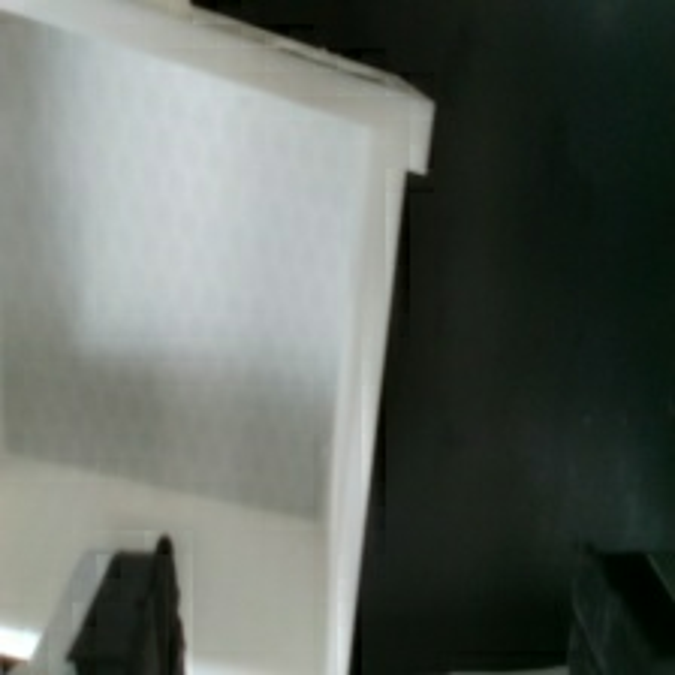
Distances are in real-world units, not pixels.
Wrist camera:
- line length point [501, 504] to point [10, 519]: 14 cm
- camera-to-point [314, 601] distance: 13 cm
- larger camera distance point [501, 504] or point [215, 245]: point [501, 504]
- camera depth of point [10, 519]: 13 cm
- estimated depth of point [113, 155]: 13 cm
- point [438, 278] range from camera: 14 cm
- point [185, 420] camera depth: 14 cm
